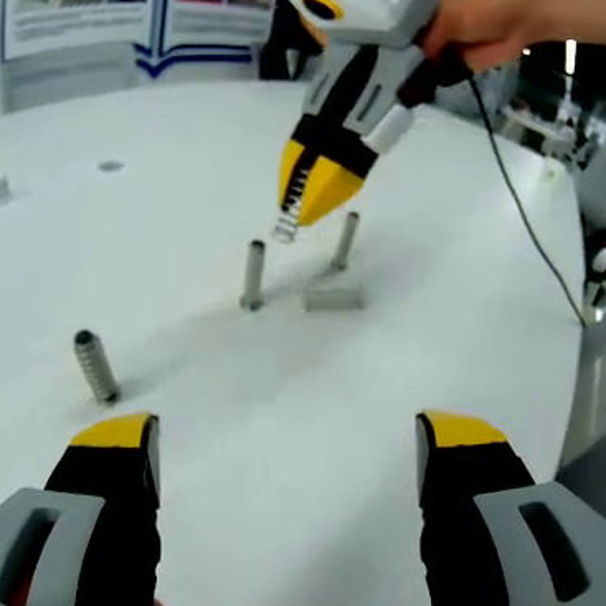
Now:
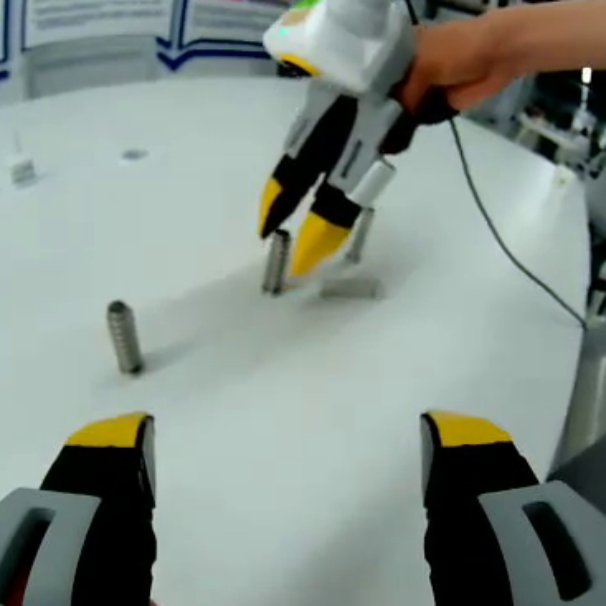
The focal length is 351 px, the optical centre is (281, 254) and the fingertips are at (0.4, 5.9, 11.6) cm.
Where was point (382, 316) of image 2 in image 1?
[370, 326]
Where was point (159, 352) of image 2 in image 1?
[135, 379]
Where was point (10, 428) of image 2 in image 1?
out of view
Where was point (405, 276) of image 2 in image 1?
[393, 281]
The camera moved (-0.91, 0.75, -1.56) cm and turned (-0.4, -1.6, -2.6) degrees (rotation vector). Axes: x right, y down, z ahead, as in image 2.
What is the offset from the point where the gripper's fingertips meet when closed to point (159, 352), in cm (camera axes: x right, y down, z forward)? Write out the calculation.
In image 1: (135, 379)
Lens distortion: too large to triangulate
Estimated depth ~ 22.2 cm
Right of the camera ~ -8.3 cm
Down from the camera ~ 6.7 cm
Offset = (right, down, depth) - fingertips = (-8.3, 6.7, 22.2) - (0.4, 5.9, 11.6) = (-8.7, 0.8, 10.6) cm
Is that point where the fingertips would close? no
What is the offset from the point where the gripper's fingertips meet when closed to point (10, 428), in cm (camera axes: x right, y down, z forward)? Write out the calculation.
In image 1: out of view, so can't triangulate
Estimated depth ~ 14.7 cm
Right of the camera ~ -16.6 cm
Down from the camera ~ 10.7 cm
Offset = (right, down, depth) - fingertips = (-16.6, 10.7, 14.7) - (0.4, 5.9, 11.6) = (-17.0, 4.8, 3.1) cm
Is that point where the fingertips would close? no
